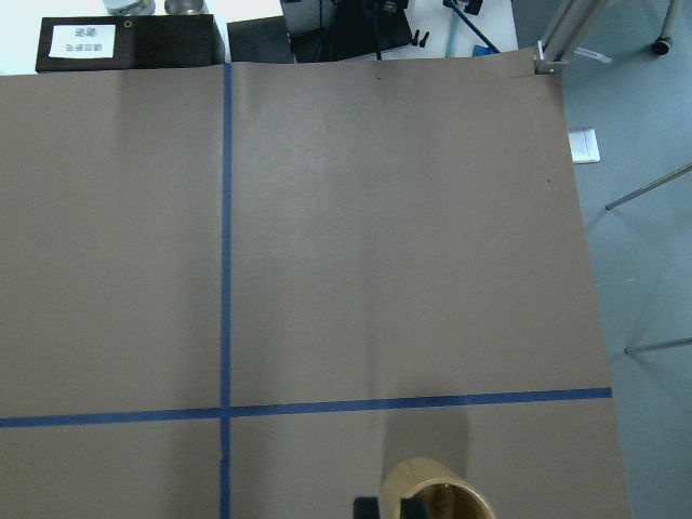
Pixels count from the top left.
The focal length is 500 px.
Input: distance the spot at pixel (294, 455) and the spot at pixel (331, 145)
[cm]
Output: ~33.8 centimeters
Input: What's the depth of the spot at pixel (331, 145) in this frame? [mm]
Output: ~577 millimeters
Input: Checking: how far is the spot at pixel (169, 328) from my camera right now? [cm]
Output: ~52.7 centimeters
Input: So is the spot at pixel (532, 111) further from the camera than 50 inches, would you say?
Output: no
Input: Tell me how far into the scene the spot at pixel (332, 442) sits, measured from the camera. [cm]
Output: ~50.3 centimeters
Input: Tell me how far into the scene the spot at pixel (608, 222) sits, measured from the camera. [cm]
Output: ~145.7 centimeters
